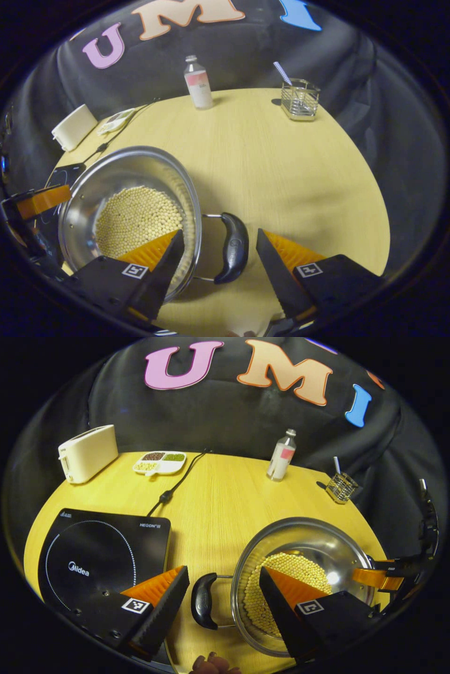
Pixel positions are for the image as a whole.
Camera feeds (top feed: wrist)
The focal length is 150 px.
> Between the spot at pixel (105, 153) and the spot at pixel (111, 172), which is at greater depth?
Comparing the spot at pixel (105, 153) with the spot at pixel (111, 172), the object at greater depth is the spot at pixel (105, 153).
> How far does the spot at pixel (231, 87) lie from the point of view of this shot, in mm?
Relative to the camera, the spot at pixel (231, 87) sits at a depth of 509 mm.
> Distance of the spot at pixel (111, 172) relative to the spot at pixel (231, 87), in mm?
Straight-line distance, the spot at pixel (231, 87) to the spot at pixel (111, 172): 525 mm.
> Estimate the camera's range to the spot at pixel (332, 115). Use mm.
The z-distance from the camera to the spot at pixel (332, 115) is 553 mm.
> Between the spot at pixel (105, 153) and the spot at pixel (319, 99), what's the distance, in mm?
From the spot at pixel (105, 153) to the spot at pixel (319, 99) it is 846 mm.
